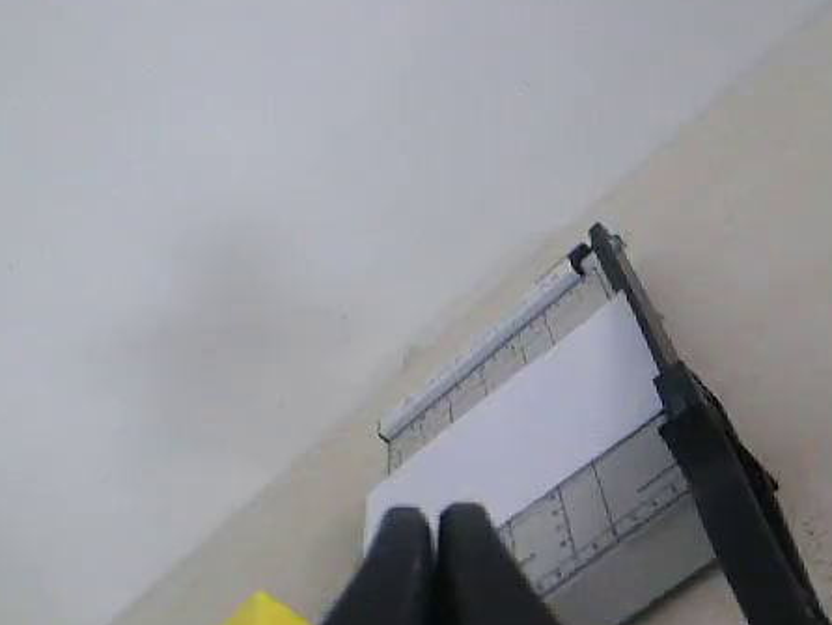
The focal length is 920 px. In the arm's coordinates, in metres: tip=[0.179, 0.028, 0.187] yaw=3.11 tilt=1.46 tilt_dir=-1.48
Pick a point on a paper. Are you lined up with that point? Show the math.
Paper: pixel (575, 402)
Spot straight below the gripper: below the image
Error right in the image ≈ -0.070 m
Error up in the image ≈ 0.287 m
Image right, in the arm's axes = (cos(yaw), sin(yaw)) = (cos(3.11), sin(3.11)) = (-1.000, 0.032)
Image up, in the arm's axes = (-sin(yaw), cos(yaw)) = (-0.032, -1.000)
Move = error right · image right + error up · image up = -0.070 · (-1.000, 0.032) + 0.287 · (-0.032, -1.000) = (0.061, -0.289) m
Goal = tip + move = (0.179, 0.028) + (0.061, -0.289) = (0.240, -0.261) m
Length of the move = √(0.061² + (-0.289)²) = 0.295 m
Lined up (within 0.02 m)? 0.295 ≥ 0.02, so no
